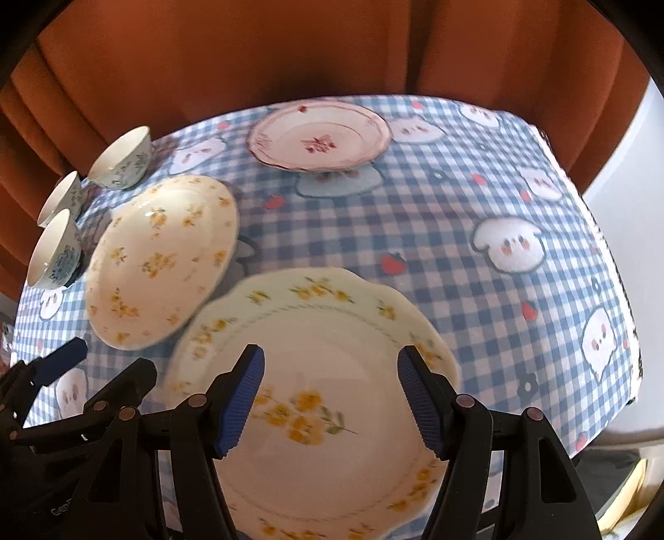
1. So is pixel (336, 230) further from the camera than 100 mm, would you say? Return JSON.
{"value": true}
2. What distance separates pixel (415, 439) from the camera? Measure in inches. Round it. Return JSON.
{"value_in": 6}
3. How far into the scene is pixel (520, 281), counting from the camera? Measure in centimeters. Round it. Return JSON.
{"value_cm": 21}
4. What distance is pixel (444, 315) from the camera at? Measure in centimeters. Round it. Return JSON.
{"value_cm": 20}
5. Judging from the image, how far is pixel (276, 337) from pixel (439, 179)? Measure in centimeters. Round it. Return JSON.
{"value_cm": 25}
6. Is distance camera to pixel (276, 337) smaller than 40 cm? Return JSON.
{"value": true}
